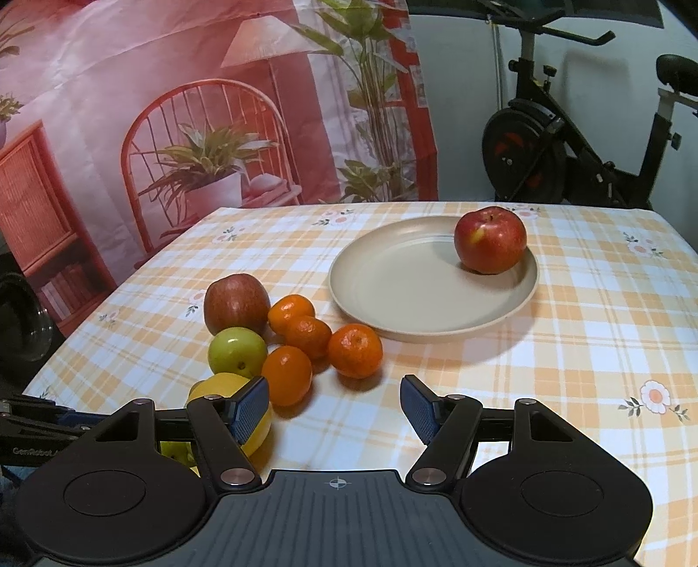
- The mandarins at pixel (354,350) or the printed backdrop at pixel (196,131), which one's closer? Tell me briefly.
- Should be the mandarins.
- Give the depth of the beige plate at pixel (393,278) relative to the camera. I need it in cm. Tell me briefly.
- Estimated at 31.8 centimeters.
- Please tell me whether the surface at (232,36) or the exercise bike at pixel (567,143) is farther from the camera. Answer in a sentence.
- It would be the exercise bike at pixel (567,143).
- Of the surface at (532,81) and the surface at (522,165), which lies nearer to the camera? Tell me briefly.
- The surface at (532,81), I think.
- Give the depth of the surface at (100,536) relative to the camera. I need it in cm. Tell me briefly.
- Depth: 3.2 centimeters.
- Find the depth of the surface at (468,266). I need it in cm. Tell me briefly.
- Maybe 28.5 centimeters.
